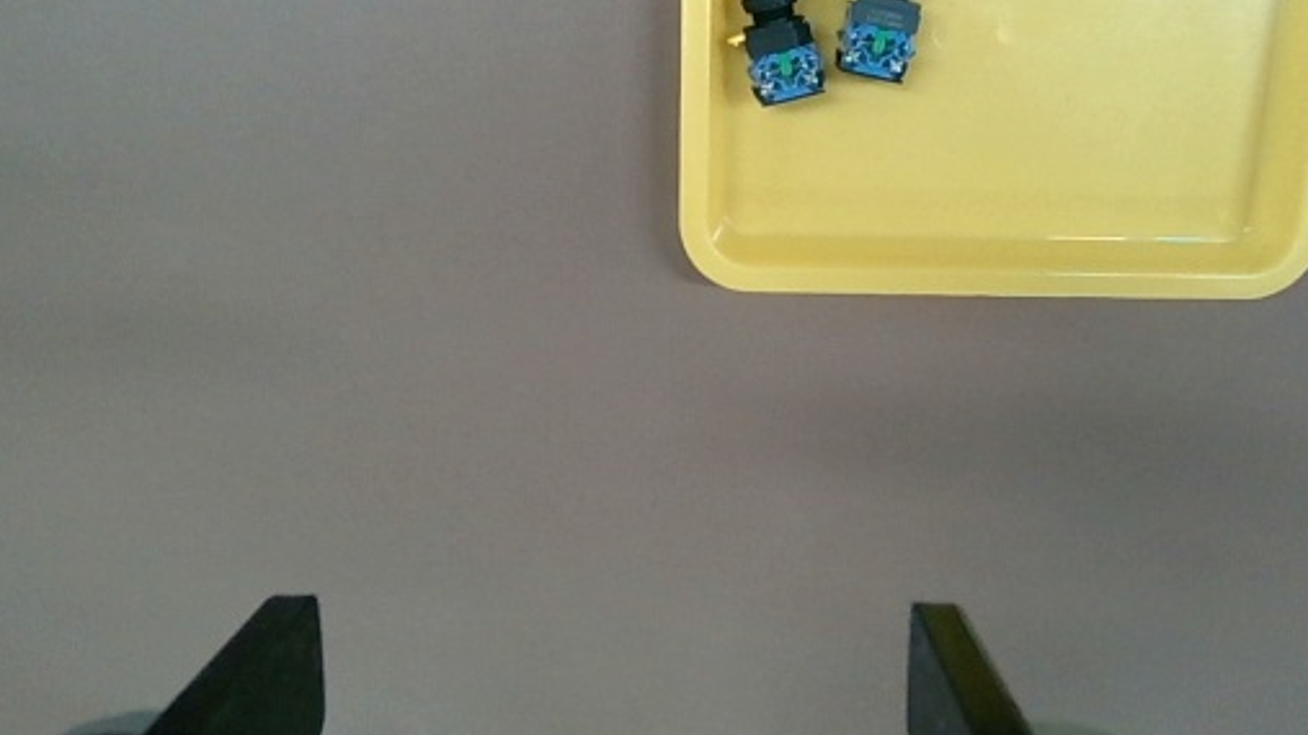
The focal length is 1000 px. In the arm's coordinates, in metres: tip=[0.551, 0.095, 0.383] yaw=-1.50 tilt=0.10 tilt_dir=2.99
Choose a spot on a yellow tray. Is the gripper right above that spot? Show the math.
Yellow tray: at (1110, 122)
Spot straight below the gripper: (677, 226)
Gap right in the picture ≈ 0.229 m
Gap up in the picture ≈ 0.048 m
Picture right, in the arm's axes = (cos(yaw), sin(yaw)) = (cos(-1.50), sin(-1.50)) = (0.071, -0.997)
Picture up, in the arm's axes = (-sin(yaw), cos(yaw)) = (0.997, 0.071)
Move = gap right × picture right + gap up × picture up = 0.229 × (0.071, -0.997) + 0.048 × (0.997, 0.071) = (0.064, -0.225) m
Goal = tip + move = (0.551, 0.095) + (0.064, -0.225) = (0.615, -0.130) m
Distance to move = √(0.064² + (-0.225)²) = 0.234 m
Lined up (within 0.02 m)? 0.234 ≥ 0.02, so no
